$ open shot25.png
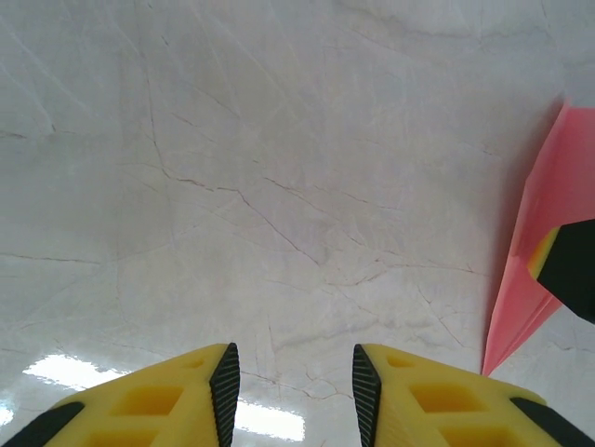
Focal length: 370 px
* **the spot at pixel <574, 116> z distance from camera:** 264 mm
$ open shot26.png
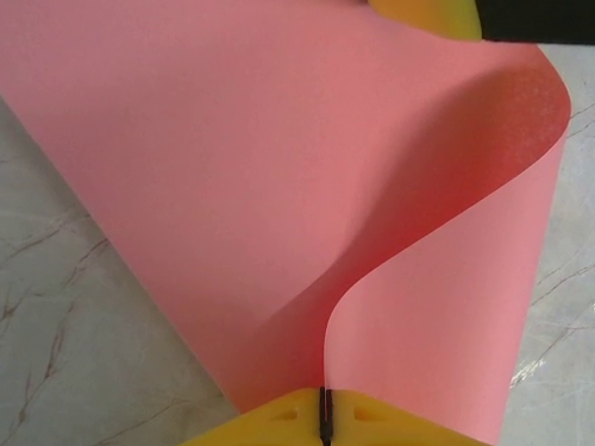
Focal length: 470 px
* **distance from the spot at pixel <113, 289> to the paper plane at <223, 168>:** 29 mm
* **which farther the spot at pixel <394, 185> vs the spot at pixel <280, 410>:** The spot at pixel <394, 185>
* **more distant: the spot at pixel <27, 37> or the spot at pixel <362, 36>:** The spot at pixel <362, 36>
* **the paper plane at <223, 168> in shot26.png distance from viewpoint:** 84 mm
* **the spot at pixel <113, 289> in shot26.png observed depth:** 83 mm
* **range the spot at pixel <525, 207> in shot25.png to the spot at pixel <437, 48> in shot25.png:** 130 mm
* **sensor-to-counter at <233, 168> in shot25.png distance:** 181 mm
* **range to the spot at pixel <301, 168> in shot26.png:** 90 mm
